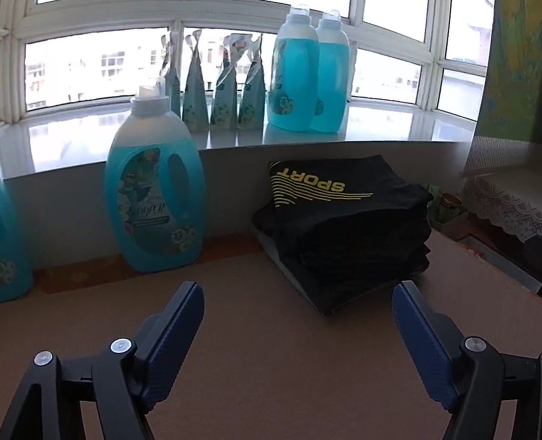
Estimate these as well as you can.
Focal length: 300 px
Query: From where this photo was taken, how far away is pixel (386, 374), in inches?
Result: Roughly 12.6 inches from the viewpoint.
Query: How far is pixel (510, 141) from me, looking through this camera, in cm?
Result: Maybe 97.0 centimeters.
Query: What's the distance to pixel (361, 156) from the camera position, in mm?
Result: That's 661 millimeters.
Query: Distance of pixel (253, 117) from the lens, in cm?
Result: That's 65.4 centimeters.
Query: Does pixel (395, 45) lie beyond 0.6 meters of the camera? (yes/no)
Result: yes
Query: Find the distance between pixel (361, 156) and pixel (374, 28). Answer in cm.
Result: It's about 115.4 centimeters.
